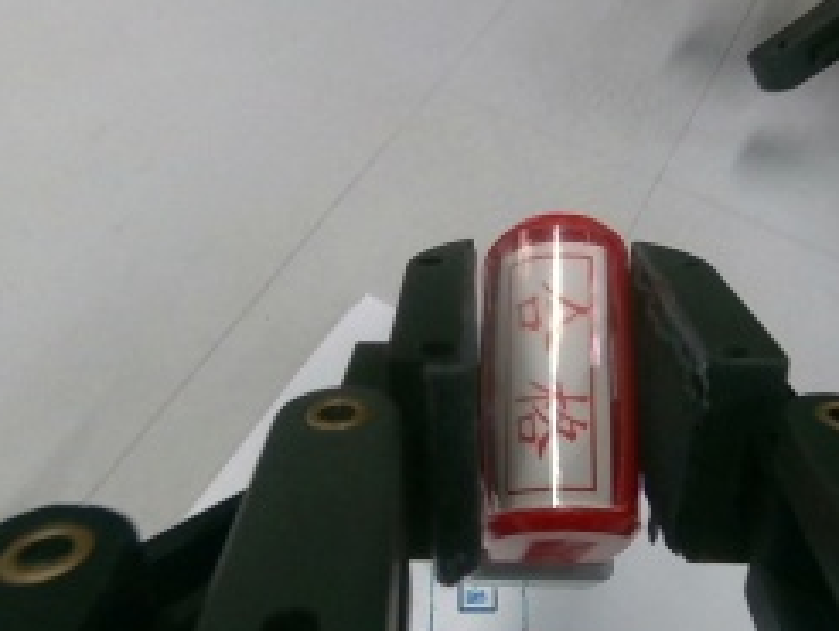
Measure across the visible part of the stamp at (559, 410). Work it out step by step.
Real span ≈ 5.2 cm
Edges: (559, 216), (559, 567)
Span in the image = 567 − 216 = 351 px
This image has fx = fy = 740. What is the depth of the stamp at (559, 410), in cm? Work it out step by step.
Depth = focal length × real span ÷ span in the image = 740 × 5.2 ÷ 351 = 11.0 cm
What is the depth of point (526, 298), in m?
0.11
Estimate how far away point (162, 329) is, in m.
0.22
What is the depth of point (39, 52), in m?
0.27
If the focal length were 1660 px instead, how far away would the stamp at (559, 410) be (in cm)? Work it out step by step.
Depth = focal length × real span ÷ span in the image = 1660 × 5.2 ÷ 351 = 24.6 cm
